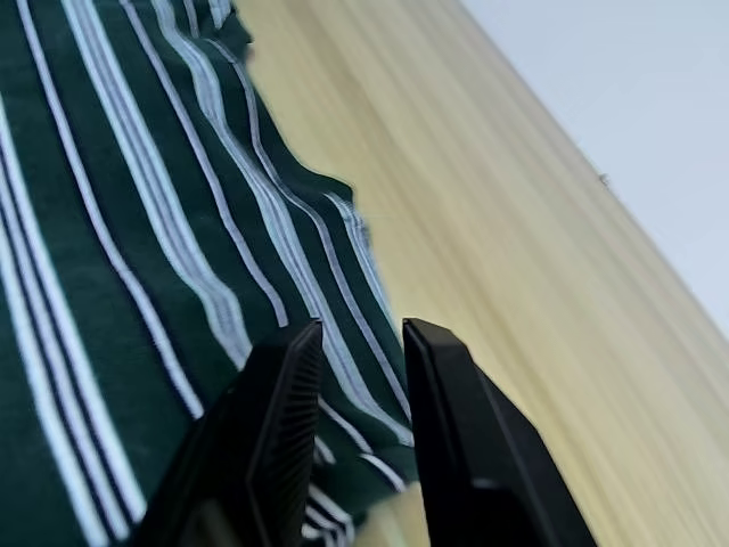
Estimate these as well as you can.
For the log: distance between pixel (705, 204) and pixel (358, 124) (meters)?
0.508 meters

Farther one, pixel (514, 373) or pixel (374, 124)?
pixel (374, 124)

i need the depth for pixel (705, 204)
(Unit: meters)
0.461 meters

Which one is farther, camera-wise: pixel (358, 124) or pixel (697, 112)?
pixel (697, 112)

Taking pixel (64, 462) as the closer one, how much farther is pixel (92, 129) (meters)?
0.050 meters

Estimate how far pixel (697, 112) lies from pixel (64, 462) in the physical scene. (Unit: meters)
0.695 meters

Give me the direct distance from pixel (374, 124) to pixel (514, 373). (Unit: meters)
0.208 meters

